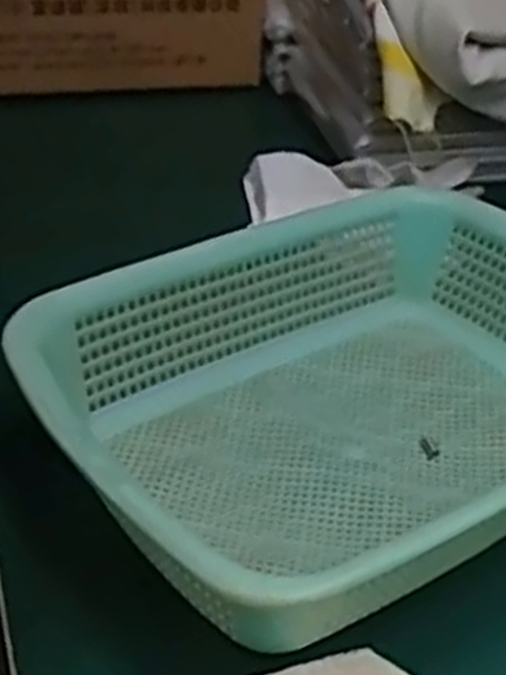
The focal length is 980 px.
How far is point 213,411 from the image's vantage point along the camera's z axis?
0.525 m

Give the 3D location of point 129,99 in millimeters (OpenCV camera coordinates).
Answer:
(-107, -208, 885)

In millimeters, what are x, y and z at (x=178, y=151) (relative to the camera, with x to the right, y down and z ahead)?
(-66, -170, 916)

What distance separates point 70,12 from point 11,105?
0.330ft

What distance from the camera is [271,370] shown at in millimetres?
555

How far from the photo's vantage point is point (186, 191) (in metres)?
0.941

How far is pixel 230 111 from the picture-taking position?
0.911 metres

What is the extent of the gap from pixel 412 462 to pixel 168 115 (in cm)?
50.4

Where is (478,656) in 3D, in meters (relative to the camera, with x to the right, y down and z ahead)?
(0.097, 0.138, 0.410)

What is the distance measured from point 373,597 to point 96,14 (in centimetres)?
57.9

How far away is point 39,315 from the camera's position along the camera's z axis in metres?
0.471

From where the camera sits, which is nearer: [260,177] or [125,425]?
[125,425]

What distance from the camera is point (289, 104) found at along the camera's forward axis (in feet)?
2.961

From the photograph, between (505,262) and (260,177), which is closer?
(505,262)

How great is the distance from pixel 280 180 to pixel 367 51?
11.1cm

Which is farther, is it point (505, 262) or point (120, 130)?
point (120, 130)

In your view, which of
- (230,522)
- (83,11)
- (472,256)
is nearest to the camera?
(230,522)

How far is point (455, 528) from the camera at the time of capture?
366 mm

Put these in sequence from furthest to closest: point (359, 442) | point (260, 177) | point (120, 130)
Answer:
point (120, 130) → point (260, 177) → point (359, 442)

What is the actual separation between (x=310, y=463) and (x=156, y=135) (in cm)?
49.1

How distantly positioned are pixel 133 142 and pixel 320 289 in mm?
391

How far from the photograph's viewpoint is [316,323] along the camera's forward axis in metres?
0.581

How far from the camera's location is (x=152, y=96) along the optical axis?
2.928 feet
